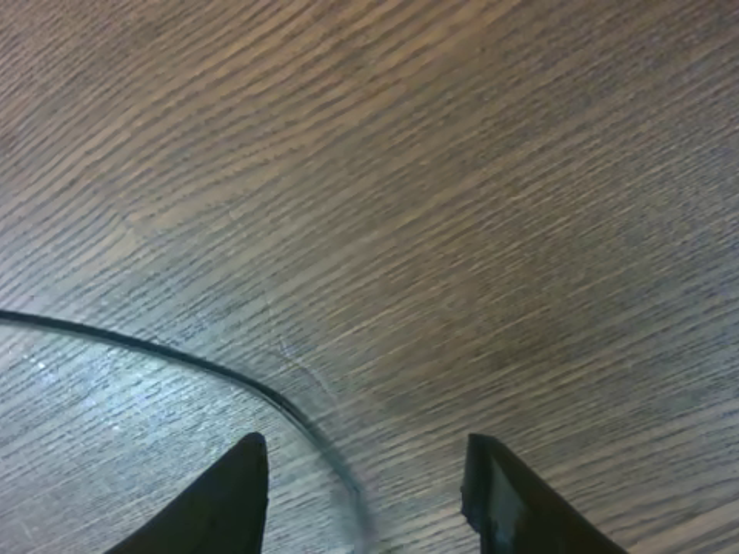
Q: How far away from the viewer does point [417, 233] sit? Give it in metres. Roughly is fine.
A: 0.12 m.
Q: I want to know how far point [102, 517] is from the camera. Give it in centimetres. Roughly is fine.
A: 14 cm.
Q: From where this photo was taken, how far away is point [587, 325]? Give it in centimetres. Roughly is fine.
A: 11 cm.
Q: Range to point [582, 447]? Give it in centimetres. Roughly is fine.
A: 12 cm.
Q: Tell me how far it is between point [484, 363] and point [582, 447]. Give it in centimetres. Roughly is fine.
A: 3 cm.
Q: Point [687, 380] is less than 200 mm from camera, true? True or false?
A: True.
